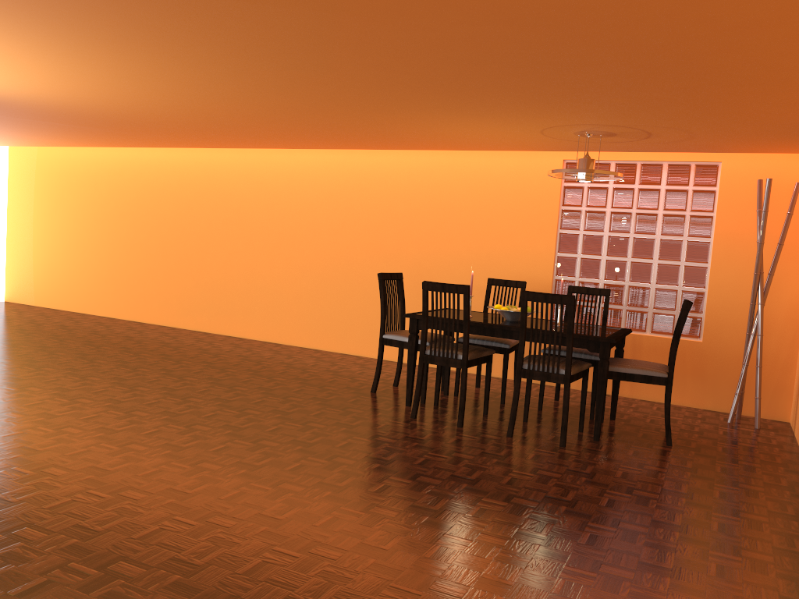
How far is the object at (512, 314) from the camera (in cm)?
429.5
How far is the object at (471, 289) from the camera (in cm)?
432.2
